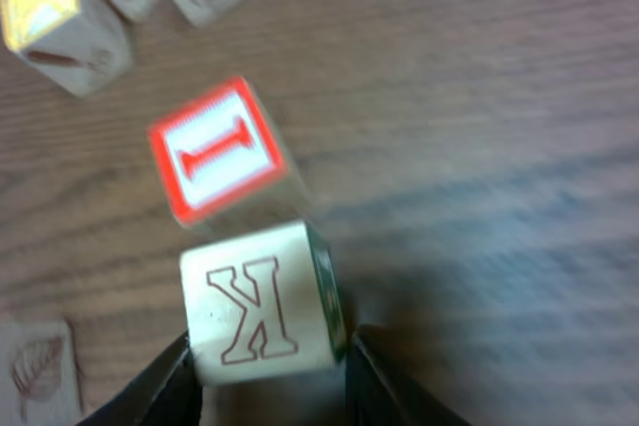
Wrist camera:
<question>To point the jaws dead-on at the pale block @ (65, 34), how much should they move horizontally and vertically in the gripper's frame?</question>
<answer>Left 72 mm, up 72 mm.</answer>
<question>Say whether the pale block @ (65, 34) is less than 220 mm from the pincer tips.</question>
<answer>Yes.</answer>
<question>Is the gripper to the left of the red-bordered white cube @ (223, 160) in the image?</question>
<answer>No.</answer>
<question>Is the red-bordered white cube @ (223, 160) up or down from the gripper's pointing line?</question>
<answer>Up.</answer>
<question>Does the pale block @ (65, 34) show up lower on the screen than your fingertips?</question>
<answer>No.</answer>
